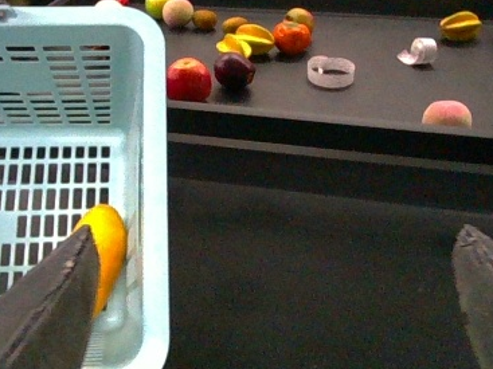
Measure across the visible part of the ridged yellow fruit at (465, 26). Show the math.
True size ≈ 9.5 cm
Edges: (439, 26), (481, 26)
Size in the image = 481 - 439 = 42 px
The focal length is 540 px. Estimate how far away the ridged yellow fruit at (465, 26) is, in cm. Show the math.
Distance = focal length * true size / size in the image = 540 * 9.5 / 42 = 122.1 cm
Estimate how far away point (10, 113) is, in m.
0.548
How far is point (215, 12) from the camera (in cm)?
152.6
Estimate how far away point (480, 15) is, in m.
1.409
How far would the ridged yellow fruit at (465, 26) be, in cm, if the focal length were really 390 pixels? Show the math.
Distance = focal length * true size / size in the image = 390 * 9.5 / 42 = 88.2 cm
